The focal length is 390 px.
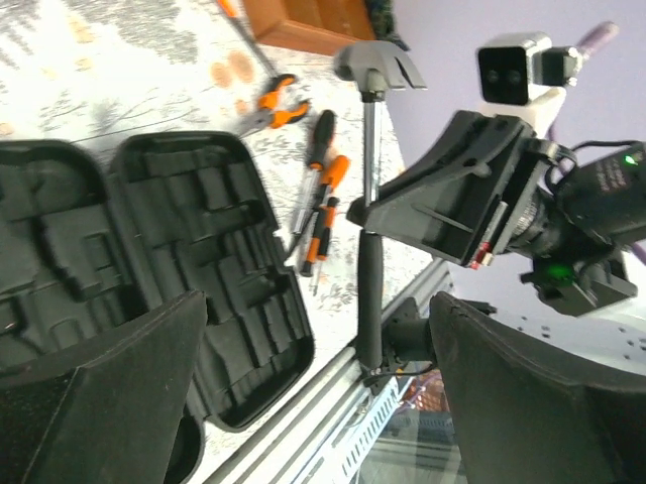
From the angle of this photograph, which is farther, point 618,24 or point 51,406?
point 618,24

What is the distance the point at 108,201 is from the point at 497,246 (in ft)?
0.882

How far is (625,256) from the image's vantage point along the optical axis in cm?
34.8

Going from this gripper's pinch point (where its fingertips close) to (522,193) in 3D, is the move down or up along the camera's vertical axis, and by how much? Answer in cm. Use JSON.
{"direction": "up", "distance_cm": 5.4}

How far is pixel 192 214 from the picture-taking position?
346 millimetres

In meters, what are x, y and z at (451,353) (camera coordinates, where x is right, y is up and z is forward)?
(0.039, -0.033, 0.121)

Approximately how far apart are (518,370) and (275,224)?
1.109 feet

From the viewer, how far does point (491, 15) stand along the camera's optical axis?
2.170 feet

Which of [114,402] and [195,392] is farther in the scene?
[195,392]

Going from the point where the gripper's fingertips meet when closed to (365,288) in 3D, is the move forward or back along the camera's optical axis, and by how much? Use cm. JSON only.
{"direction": "forward", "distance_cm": 11.0}

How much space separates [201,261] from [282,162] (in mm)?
188

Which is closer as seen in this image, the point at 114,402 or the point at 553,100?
the point at 114,402

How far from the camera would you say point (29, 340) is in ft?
0.782

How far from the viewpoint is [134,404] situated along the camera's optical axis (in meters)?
0.092

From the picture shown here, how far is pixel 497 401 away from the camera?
90mm

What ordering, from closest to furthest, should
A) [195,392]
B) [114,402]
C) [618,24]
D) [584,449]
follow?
1. [584,449]
2. [114,402]
3. [195,392]
4. [618,24]

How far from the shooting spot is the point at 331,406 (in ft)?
1.544

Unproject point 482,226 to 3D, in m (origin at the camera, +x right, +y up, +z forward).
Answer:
(0.103, 0.014, 0.256)

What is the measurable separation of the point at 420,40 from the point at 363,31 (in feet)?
0.466

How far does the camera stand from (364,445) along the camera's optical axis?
50.5 cm

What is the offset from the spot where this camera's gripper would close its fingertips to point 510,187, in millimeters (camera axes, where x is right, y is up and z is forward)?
(127, 59, 111)

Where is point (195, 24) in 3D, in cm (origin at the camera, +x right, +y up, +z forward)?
(-13.7, 23.5, 41.0)

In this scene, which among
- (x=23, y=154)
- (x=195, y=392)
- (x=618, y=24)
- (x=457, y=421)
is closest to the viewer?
(x=457, y=421)

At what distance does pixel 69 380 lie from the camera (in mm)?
69

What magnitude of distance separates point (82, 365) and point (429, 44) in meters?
0.798

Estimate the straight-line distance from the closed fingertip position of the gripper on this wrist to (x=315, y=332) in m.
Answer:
0.333

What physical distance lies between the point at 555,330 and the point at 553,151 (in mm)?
330
